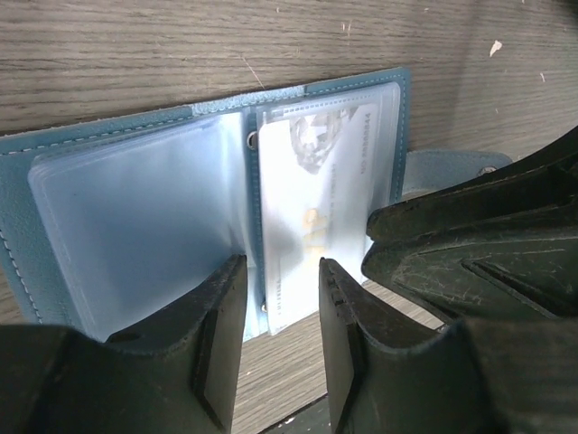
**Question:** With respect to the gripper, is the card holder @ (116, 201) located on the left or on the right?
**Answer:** left

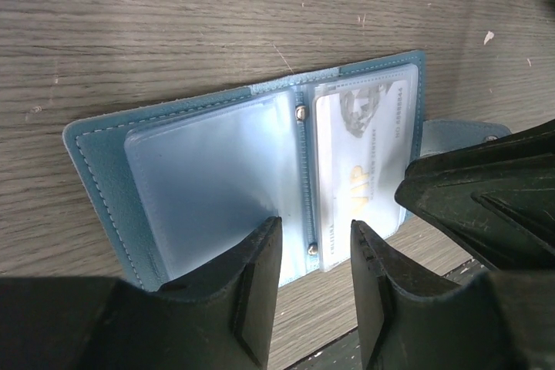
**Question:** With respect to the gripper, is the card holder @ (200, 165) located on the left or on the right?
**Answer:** left

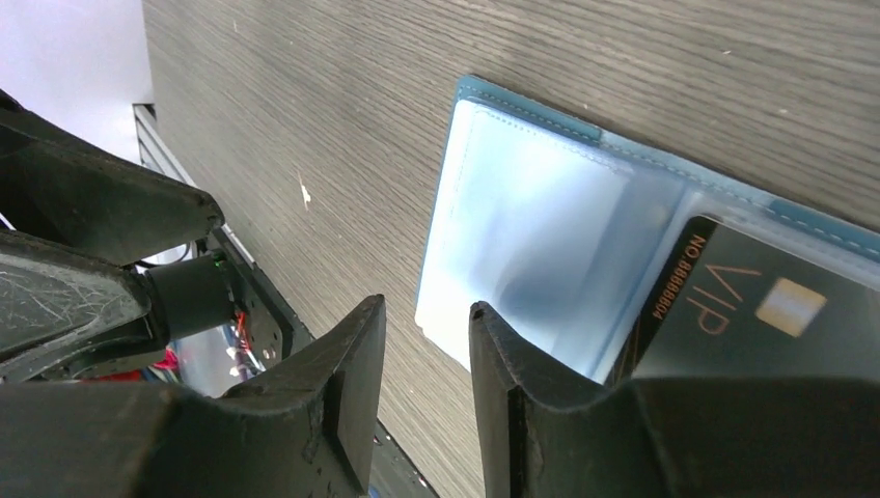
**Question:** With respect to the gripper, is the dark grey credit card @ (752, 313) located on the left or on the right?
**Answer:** right

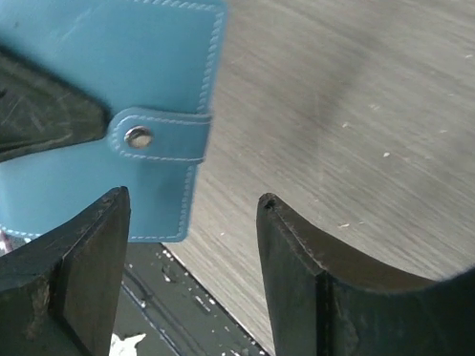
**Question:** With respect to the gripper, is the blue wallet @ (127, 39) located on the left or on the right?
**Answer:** left

